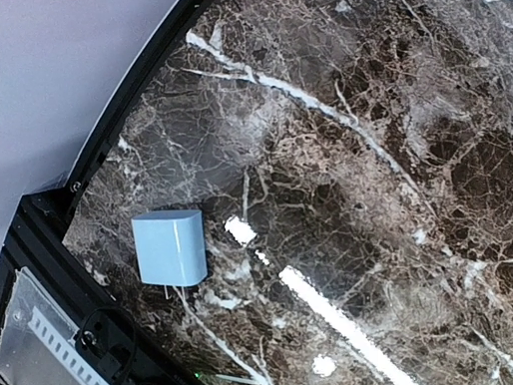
Say the white power strip is blown rightward. Does it drift toward the edge or the middle of the image?
The middle.
For someone standing in front of the camera and facing it, is the white power strip to their right or left?
Right.
If the white power strip and the light blue cube plug were slid sideways until both sat on one line of sight from the camera, which would block the view of the other, the white power strip or the light blue cube plug?
The light blue cube plug.
Moving at the same steady speed straight from the camera, which could the gripper reach first, the light blue cube plug or the white power strip?
The light blue cube plug.
Which vertical line of a 3x3 composition grid lies farther from the light blue cube plug: right or left?
Right.
